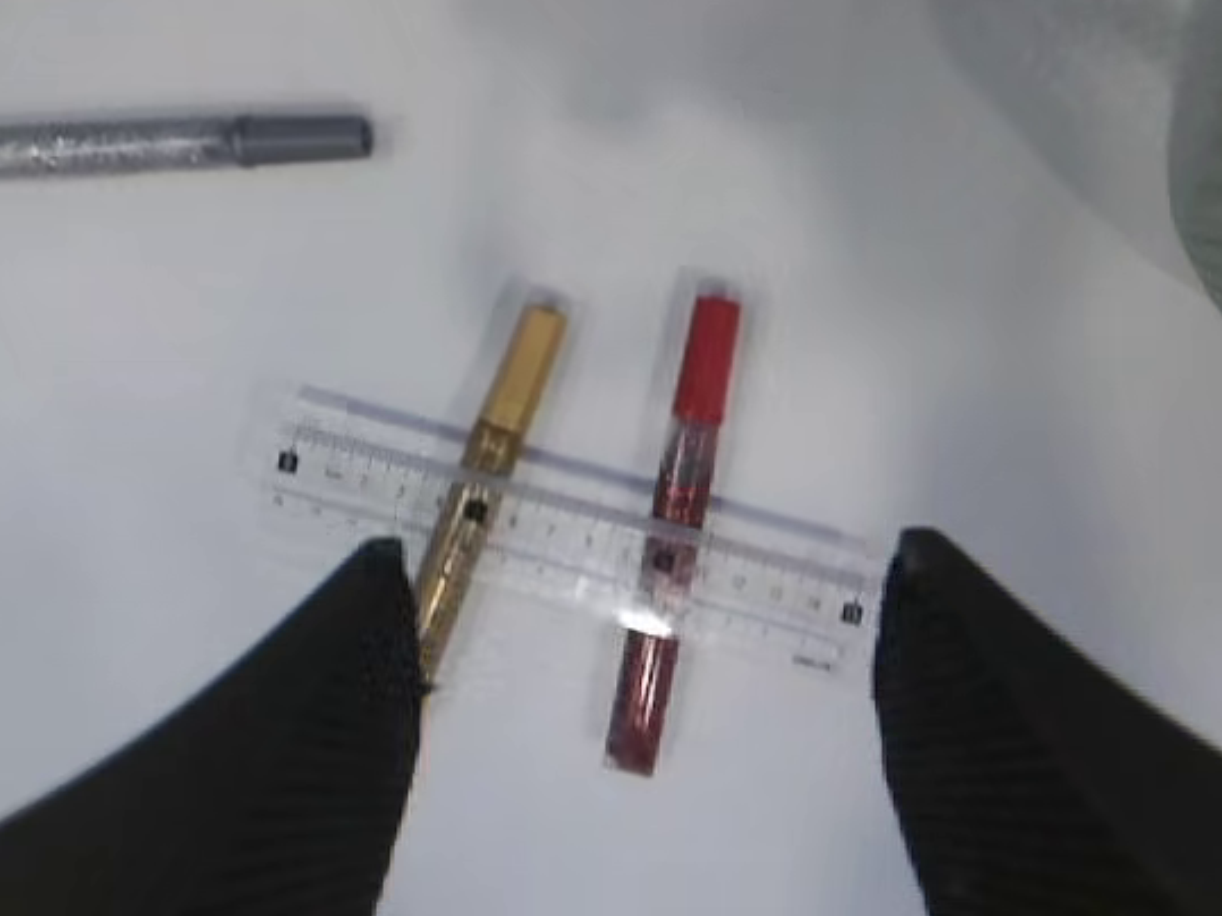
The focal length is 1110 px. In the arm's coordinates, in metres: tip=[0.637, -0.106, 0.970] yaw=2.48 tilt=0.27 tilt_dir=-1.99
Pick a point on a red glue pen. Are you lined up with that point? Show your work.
Red glue pen: at (703, 363)
Spot straight below the gripper: (673, 319)
Error right in the picture: about 0.008 m
Error up in the picture: about -0.010 m
Picture right, in the arm's axes = (cos(yaw), sin(yaw)) = (cos(2.48), sin(2.48)) = (-0.789, 0.614)
Picture up, in the arm's axes = (-sin(yaw), cos(yaw)) = (-0.614, -0.789)
Move = error right * picture right + error up * picture up = 0.008 * (-0.789, 0.614) + (-0.010) * (-0.614, -0.789) = (0.000, 0.013) m
Goal = tip + move = (0.637, -0.106) + (0.000, 0.013) = (0.637, -0.093) m
Distance to move = sqrt(0.000^2 + 0.013^2) = 0.013 m
Lined up (within 0.02 m)? 0.013 < 0.02, so yes
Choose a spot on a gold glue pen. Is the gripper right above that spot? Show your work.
Gold glue pen: at (484, 465)
Spot straight below the gripper: (673, 319)
Error right in the picture: about -0.050 m
Error up in the picture: about -0.038 m
Picture right, in the arm's axes = (cos(yaw), sin(yaw)) = (cos(2.48), sin(2.48)) = (-0.789, 0.614)
Picture up, in the arm's axes = (-sin(yaw), cos(yaw)) = (-0.614, -0.789)
Move = error right * picture right + error up * picture up = -0.050 * (-0.789, 0.614) + (-0.038) * (-0.614, -0.789) = (0.063, -0.001) m
Goal = tip + move = (0.637, -0.106) + (0.063, -0.001) = (0.700, -0.107) m
Distance to move = sqrt(0.063^2 + (-0.001)^2) = 0.063 m
Lined up (within 0.02 m)? 0.063 >= 0.02, so no
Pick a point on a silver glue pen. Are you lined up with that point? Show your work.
Silver glue pen: at (139, 143)
Spot straight below the gripper: (673, 319)
Error right in the picture: about -0.139 m
Error up in the picture: about 0.045 m
Picture right, in the arm's axes = (cos(yaw), sin(yaw)) = (cos(2.48), sin(2.48)) = (-0.789, 0.614)
Picture up, in the arm's axes = (-sin(yaw), cos(yaw)) = (-0.614, -0.789)
Move = error right * picture right + error up * picture up = -0.139 * (-0.789, 0.614) + 0.045 * (-0.614, -0.789) = (0.082, -0.121) m
Goal = tip + move = (0.637, -0.106) + (0.082, -0.121) = (0.719, -0.227) m
Distance to move = sqrt(0.082^2 + (-0.121)^2) = 0.146 m
Lined up (within 0.02 m)? 0.146 >= 0.02, so no
